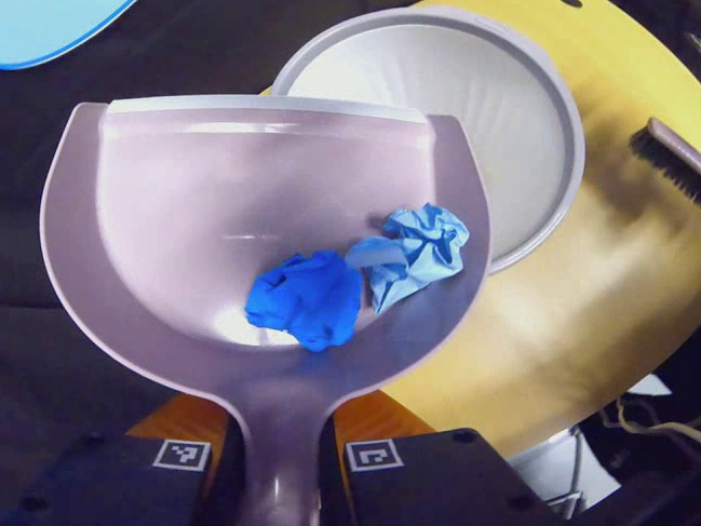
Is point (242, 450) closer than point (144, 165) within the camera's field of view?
Yes

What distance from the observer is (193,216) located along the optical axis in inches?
5.22

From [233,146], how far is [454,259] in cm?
11.0

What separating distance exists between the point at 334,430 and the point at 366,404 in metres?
0.019

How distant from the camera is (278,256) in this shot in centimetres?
14.3

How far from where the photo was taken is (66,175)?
0.101m

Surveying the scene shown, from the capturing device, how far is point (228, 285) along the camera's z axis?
0.444 ft

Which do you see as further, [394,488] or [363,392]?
[363,392]

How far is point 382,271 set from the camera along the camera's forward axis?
0.477 feet

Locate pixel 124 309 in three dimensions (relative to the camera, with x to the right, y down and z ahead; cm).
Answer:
(-8.6, 2.2, 11.2)

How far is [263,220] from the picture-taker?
14.1cm

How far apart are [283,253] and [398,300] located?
0.056 meters

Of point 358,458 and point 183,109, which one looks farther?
point 183,109

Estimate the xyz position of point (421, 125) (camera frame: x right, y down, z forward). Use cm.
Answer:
(3.9, -7.7, 16.0)

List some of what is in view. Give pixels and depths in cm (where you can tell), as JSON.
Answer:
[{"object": "grey dustpan", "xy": [192, 217], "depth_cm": 13.2}, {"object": "white garbage bin", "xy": [452, 92]}, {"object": "light blue crumpled wad", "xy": [419, 248]}, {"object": "yellow desktop", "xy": [611, 260]}, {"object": "dark blue crumpled wad", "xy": [308, 300]}]

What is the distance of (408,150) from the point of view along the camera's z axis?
0.163 m

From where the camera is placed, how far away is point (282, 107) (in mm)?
136

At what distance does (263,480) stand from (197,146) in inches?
5.94
